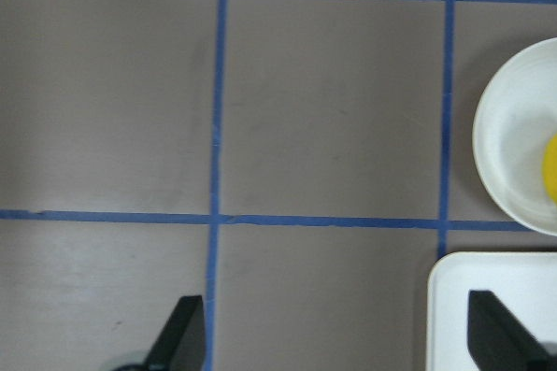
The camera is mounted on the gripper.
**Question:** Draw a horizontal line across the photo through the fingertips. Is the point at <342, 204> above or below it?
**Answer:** In the photo, the point at <342, 204> is above the fingertips.

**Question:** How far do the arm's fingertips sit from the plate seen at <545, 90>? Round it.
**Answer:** 15 in away.

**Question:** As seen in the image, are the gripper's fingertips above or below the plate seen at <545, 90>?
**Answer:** The gripper's fingertips appear below the plate seen at <545, 90> in the image.

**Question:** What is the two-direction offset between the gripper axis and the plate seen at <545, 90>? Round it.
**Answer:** It's 9 in right and 3 in up.

